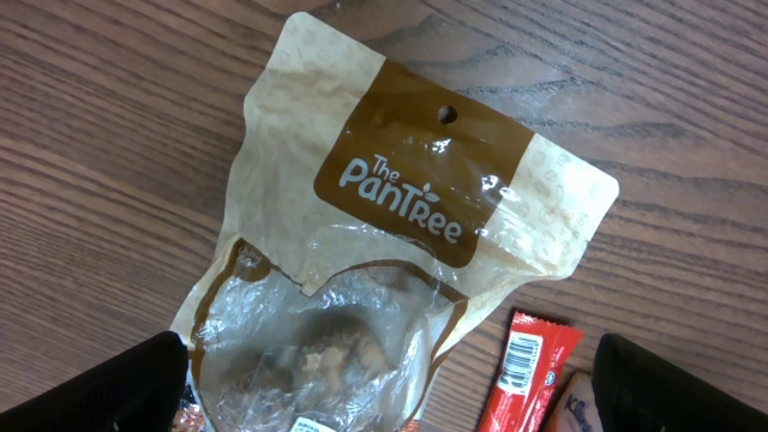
**Question:** If the gripper had to move its fingertip point to the printed barcode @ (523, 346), what x, y, z displacement in inches along the camera axes (x right, y up, z backward) would that be?
**Answer:** (2.7, -1.2, -3.7)

